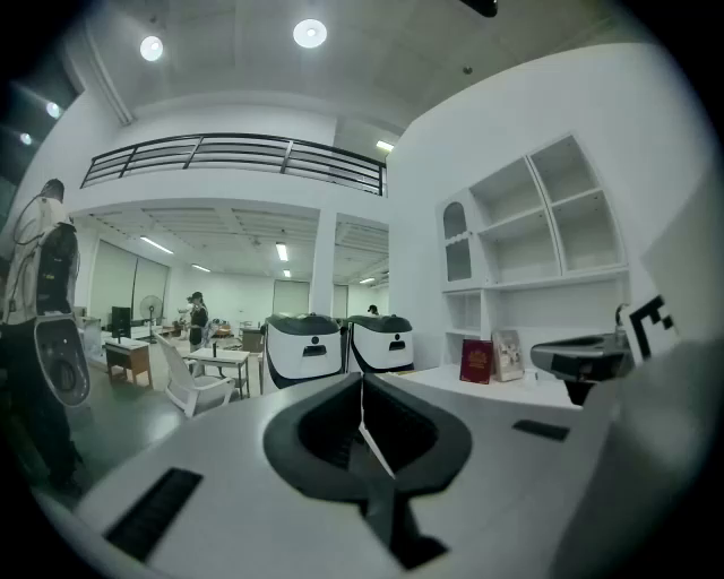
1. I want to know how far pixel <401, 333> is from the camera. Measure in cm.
Pixel <401, 333> sits about 140.2 cm away.
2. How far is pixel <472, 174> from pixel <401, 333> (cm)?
Roughly 145.3 cm in a straight line.
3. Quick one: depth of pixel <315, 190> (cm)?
Maybe 204.0 cm.
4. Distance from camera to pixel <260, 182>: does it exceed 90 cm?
yes
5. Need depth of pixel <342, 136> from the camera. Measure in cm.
319.0 cm.
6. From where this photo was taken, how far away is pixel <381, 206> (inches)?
About 94.4 in from the camera.
